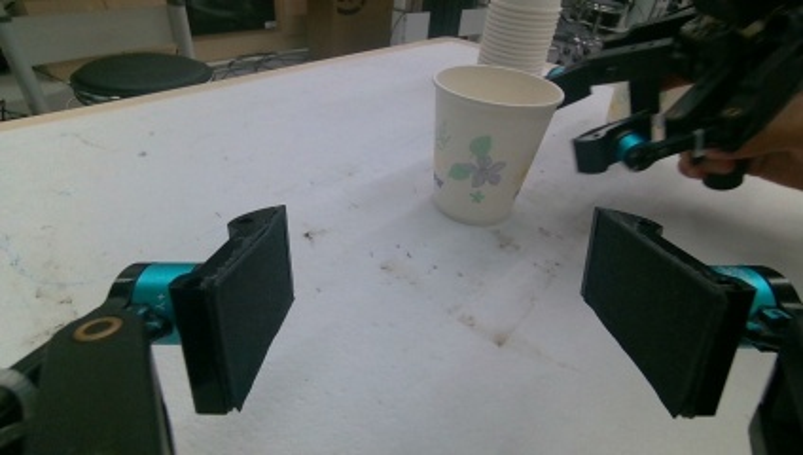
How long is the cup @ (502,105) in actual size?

0.10 m

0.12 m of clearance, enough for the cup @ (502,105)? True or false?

true

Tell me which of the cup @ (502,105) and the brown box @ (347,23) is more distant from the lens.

the brown box

